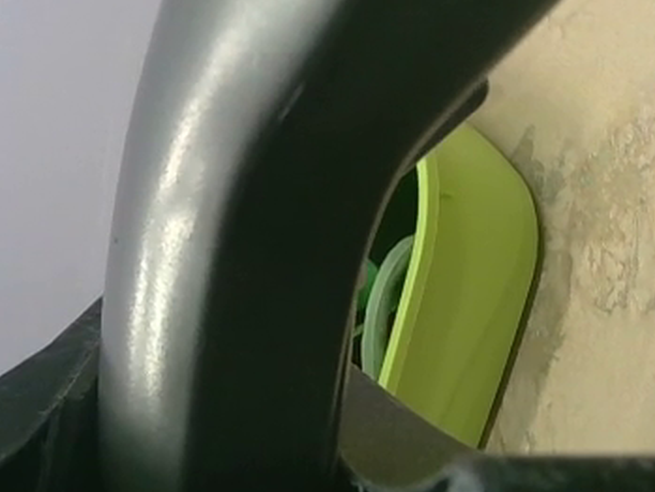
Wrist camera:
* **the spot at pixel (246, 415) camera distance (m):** 0.07
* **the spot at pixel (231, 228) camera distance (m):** 0.06
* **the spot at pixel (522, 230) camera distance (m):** 0.39
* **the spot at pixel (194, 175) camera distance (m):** 0.06
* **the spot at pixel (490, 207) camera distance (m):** 0.38
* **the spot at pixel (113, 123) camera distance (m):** 0.60
